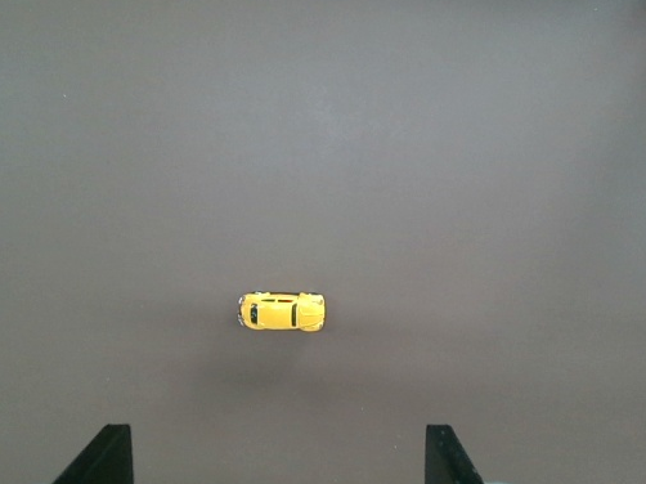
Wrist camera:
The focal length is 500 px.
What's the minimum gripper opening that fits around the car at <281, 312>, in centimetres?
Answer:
About 4.4 cm, judging by the image.
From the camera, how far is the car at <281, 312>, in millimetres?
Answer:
615 mm from the camera.
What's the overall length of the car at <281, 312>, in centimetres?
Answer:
Roughly 11.0 cm.
